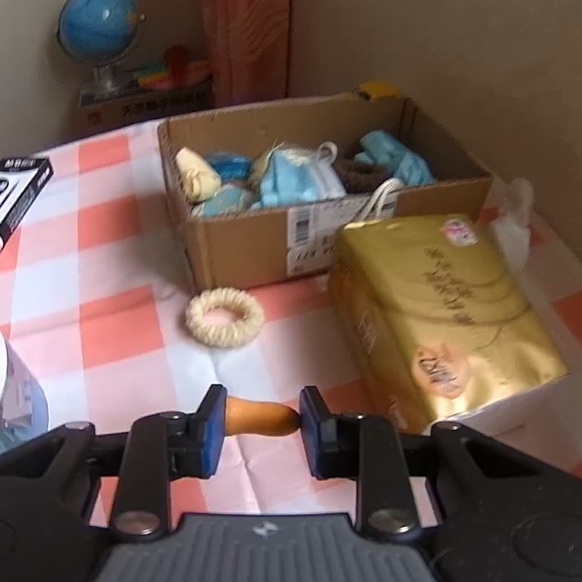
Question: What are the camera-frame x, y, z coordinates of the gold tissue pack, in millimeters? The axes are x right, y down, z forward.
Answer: 88, 21, 199

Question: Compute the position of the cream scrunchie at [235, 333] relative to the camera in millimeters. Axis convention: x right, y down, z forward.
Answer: -18, 24, 262

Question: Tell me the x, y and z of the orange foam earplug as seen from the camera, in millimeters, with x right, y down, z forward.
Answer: -7, 42, 142

